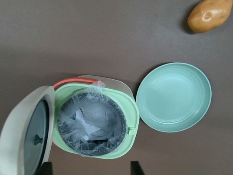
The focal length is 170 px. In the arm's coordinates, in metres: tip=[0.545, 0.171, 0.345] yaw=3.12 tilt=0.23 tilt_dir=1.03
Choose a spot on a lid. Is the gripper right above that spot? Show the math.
Lid: at (23, 135)
Where the gripper would land: (108, 103)
Error right in the picture ~ -0.086 m
Error up in the picture ~ 0.008 m, after correcting for the viewing angle (in raw pixels, the point is below the landing spot)
Picture right, in the arm's axes = (cos(yaw), sin(yaw)) = (cos(3.12), sin(3.12)) = (-1.000, 0.022)
Picture up, in the arm's axes = (-sin(yaw), cos(yaw)) = (-0.022, -1.000)
Move = error right * picture right + error up * picture up = -0.086 * (-1.000, 0.022) + 0.008 * (-0.022, -1.000) = (0.086, -0.010) m
Goal = tip + move = (0.545, 0.171) + (0.086, -0.010) = (0.631, 0.161) m
Length of the move = sqrt(0.086**2 + (-0.010)**2) = 0.087 m
Lined up (within 0.02 m)? 0.087 >= 0.02, so no
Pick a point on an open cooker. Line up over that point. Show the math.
Open cooker: at (93, 119)
Where the gripper would land: (108, 103)
Error right in the picture ~ -0.032 m
Error up in the picture ~ -0.036 m
Picture right, in the arm's axes = (cos(yaw), sin(yaw)) = (cos(3.12), sin(3.12)) = (-1.000, 0.022)
Picture up, in the arm's axes = (-sin(yaw), cos(yaw)) = (-0.022, -1.000)
Move = error right * picture right + error up * picture up = -0.032 * (-1.000, 0.022) + (-0.036) * (-0.022, -1.000) = (0.033, 0.035) m
Goal = tip + move = (0.545, 0.171) + (0.033, 0.035) = (0.578, 0.206) m
Length of the move = sqrt(0.033**2 + 0.035**2) = 0.048 m
Lined up before the move (within 0.02 m)? 0.048 >= 0.02, so no
